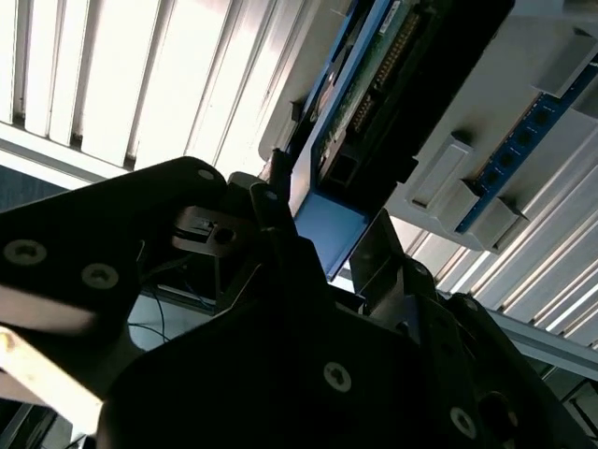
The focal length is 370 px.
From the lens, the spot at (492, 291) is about 34.0 cm away.
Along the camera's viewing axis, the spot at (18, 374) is 6.3 cm out.
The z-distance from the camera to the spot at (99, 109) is 25.5 cm.
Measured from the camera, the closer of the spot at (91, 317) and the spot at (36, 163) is the spot at (91, 317).
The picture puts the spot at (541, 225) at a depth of 30.2 cm.
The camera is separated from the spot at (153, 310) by 126.7 cm.
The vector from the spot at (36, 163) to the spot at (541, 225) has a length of 40.1 cm.
